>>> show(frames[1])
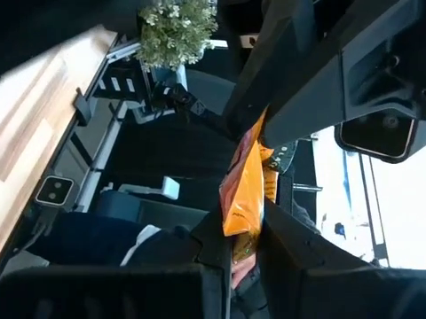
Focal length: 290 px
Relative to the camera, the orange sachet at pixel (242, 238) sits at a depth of 0.081 m.
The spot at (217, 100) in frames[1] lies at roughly 1.990 m from the camera.
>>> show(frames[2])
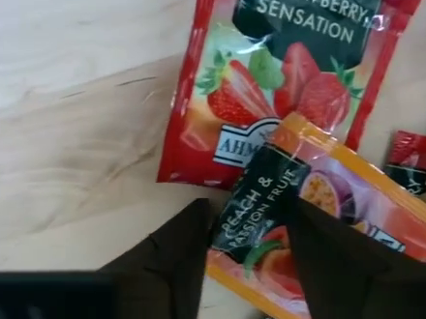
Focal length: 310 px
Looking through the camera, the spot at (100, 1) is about 0.093 m away.
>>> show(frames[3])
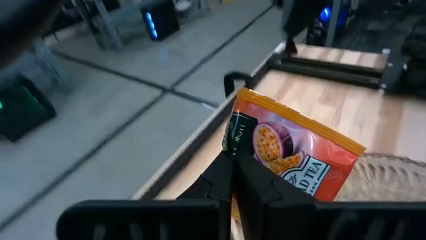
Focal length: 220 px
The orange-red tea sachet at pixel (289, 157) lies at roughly 0.105 m from the camera.
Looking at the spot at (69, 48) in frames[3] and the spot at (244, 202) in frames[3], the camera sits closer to the spot at (244, 202) in frames[3].
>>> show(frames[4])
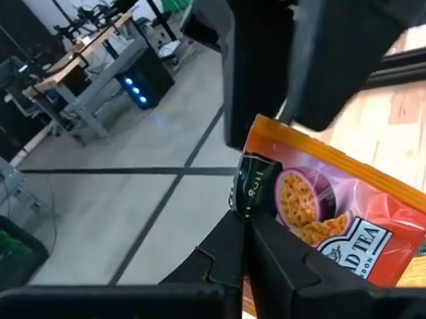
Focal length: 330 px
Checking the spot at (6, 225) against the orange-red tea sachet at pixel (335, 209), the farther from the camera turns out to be the spot at (6, 225).
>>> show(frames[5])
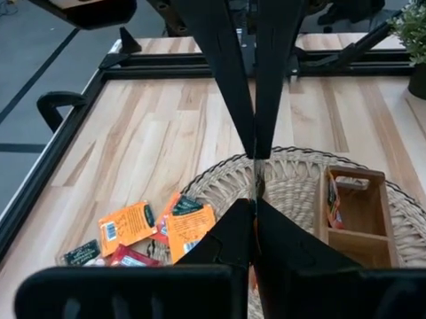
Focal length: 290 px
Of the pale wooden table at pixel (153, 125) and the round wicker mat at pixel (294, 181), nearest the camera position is the round wicker mat.
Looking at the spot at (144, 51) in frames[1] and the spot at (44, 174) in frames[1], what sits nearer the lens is the spot at (44, 174) in frames[1].
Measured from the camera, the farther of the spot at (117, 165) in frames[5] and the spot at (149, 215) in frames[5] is the spot at (117, 165) in frames[5].
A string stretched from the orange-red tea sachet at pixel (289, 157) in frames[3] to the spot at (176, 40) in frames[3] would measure 3.397 m.
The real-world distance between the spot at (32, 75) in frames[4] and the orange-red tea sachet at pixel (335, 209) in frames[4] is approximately 3.837 m.
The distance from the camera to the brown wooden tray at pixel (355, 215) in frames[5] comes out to 0.366 m.
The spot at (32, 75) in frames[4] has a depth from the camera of 3.335 m.
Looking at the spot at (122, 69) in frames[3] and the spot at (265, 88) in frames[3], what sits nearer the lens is the spot at (265, 88) in frames[3].
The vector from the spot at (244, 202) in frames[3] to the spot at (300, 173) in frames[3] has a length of 0.038 m.
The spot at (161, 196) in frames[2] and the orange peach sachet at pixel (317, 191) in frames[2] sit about 0.050 m from each other.
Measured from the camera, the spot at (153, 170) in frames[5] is 0.474 m away.
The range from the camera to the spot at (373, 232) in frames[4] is 0.102 m.
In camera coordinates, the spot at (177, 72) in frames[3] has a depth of 2.521 m.
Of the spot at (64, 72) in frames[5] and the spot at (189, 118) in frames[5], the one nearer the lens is the spot at (189, 118) in frames[5].
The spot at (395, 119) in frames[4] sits 0.523 m from the camera.
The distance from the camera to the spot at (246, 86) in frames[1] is 0.115 m.
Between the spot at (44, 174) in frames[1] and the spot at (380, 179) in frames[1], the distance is 2.896 m.
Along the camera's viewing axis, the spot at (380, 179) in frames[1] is 2.669 m out.
